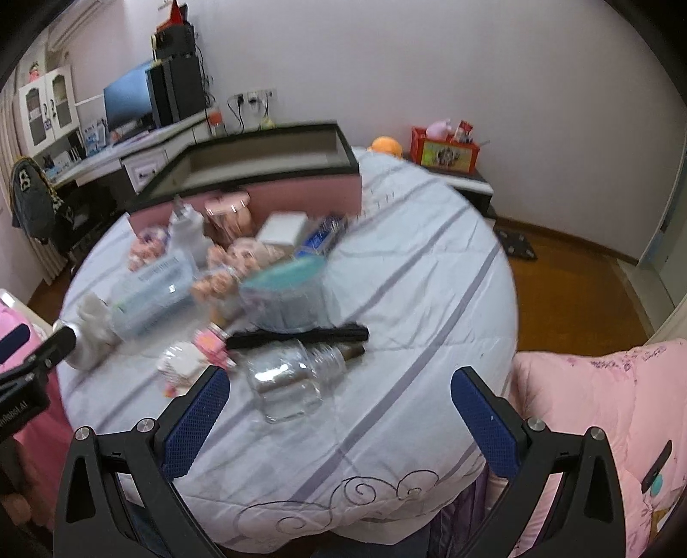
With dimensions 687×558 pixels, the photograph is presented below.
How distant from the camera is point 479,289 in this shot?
0.21 metres

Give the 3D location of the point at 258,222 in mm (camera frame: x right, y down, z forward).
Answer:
(-88, -79, 274)

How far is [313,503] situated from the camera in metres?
0.11

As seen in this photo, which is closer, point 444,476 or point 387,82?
point 444,476

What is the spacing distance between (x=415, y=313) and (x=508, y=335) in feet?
0.26

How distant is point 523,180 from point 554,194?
310 mm

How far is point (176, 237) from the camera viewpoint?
0.22m

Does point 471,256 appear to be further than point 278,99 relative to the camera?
No

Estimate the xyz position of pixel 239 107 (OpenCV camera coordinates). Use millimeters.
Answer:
(-560, -1060, 1145)

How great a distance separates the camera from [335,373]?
0.15 metres

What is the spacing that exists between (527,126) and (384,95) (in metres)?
0.87

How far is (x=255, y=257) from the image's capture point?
0.20 meters

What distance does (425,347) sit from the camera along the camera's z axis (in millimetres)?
173

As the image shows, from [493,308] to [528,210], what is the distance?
1.80 meters

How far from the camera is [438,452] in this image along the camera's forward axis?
12.9 cm

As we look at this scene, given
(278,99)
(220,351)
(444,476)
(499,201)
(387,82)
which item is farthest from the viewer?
(499,201)

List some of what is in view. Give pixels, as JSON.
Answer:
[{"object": "glass jar", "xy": [288, 382]}]

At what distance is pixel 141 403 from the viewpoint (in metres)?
0.14
